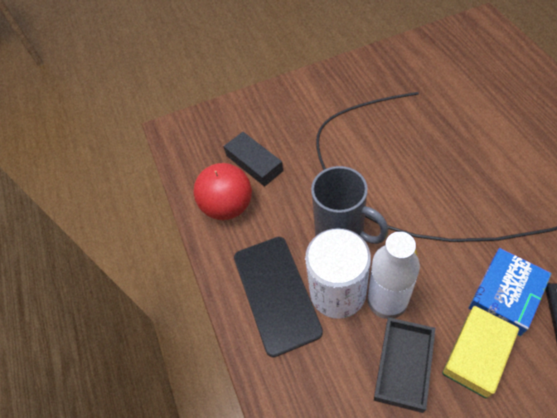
- How far into the scene is the box located at (511, 289), counting from the camera? (Unit: centimeters)
= 56.4
- Not the pixel distance, the real one: how far is the box located at (511, 289) from the mug located at (344, 196)? (Unit: centimeters)
= 24.4
- What is the Euclidean distance between the can located at (337, 272) and the point at (385, 315)? (Unit: centimeters)
= 11.6
- What's the depth of the can located at (337, 272) in this frame? (Unit: centimeters)
= 51.7
- Give the depth of the mug located at (344, 196) relative to the camera. (Unit: centimeters)
= 64.1
- Under 30 centimetres from the camera, the point at (552, 188)? Write 1 for yes and 0 for no.
= 0
- How far from the point at (283, 240) is the point at (552, 188)? (Unit: centimeters)
= 40.5
- Which one is less deep in the scene, the point at (209, 335) or the point at (312, 227)?
= point at (312, 227)
